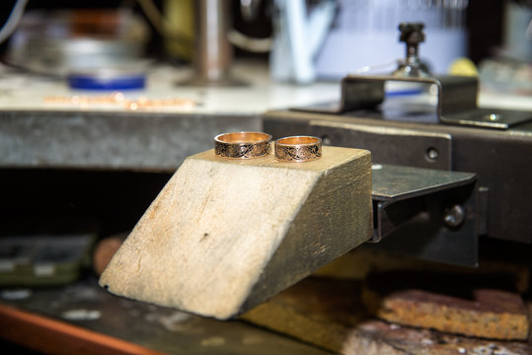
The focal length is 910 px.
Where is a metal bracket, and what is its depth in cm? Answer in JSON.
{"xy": [445, 105], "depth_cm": 47.2}
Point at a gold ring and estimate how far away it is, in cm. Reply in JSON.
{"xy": [242, 145], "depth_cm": 37.6}
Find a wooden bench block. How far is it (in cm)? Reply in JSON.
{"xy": [244, 230], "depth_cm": 35.1}
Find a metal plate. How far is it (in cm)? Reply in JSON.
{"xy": [413, 181], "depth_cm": 41.1}
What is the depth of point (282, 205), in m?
0.352
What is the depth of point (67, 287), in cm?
69.5
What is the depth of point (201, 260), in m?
0.350
